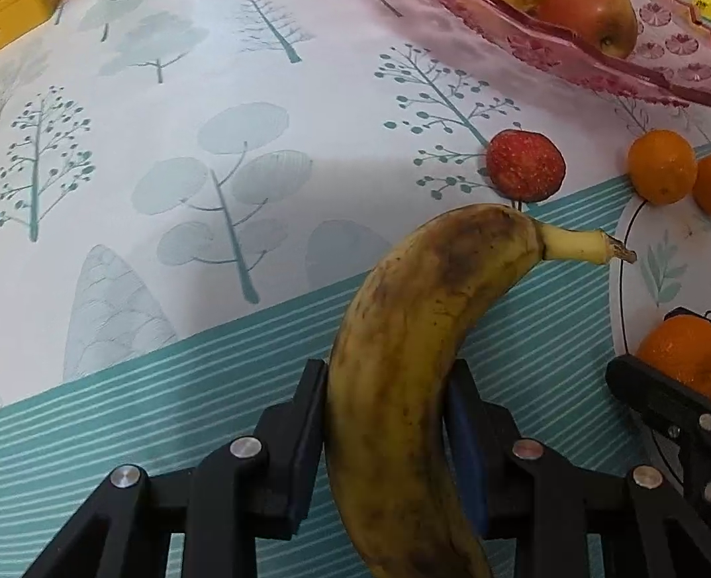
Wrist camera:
Q1. What is the depth value of the counter at pixel (x=223, y=105), in cm? Reply in plain English.
A1. The z-distance from the camera to the counter at pixel (x=223, y=105) is 18.5 cm.

Q2. What's the distance to the surface at (x=557, y=21) from the camera position, in cm? Reply in plain English.
A2. The distance between the lens and the surface at (x=557, y=21) is 18.1 cm.

Q3. Guess how far the banana at pixel (x=416, y=390) is from the lens. (in cm) Reply in plain English.
A3. The camera is separated from the banana at pixel (x=416, y=390) by 9.9 cm.

Q4. Compare the depth of the surface at (x=662, y=385) and the surface at (x=191, y=126); which is closer to the camera? Reply in plain English.
A4. Looking at the surface at (x=662, y=385) and the surface at (x=191, y=126), the camera sits closer to the surface at (x=662, y=385).

Q5. What distance is there between the surface at (x=557, y=21) and the counter at pixel (x=223, y=105), in cm? Reply in plain English.
A5. The counter at pixel (x=223, y=105) lies at a distance from the surface at (x=557, y=21) of about 19.8 cm.

